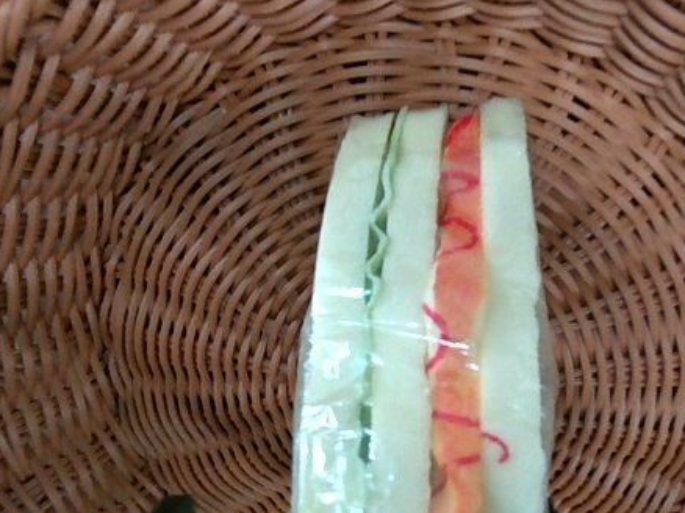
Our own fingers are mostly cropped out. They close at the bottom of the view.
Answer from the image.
Input: Distance the end effector must still advance to draw even with the round reddish-brown basket @ 141,97? Round it.
Output: 3 cm.
Input: hmm, the round reddish-brown basket @ 141,97... left of my hand or right?
Output: Left.
Input: From the gripper's perspective, how far above or below its aim is the round reddish-brown basket @ 141,97? Round it.
Output: 11 cm up.
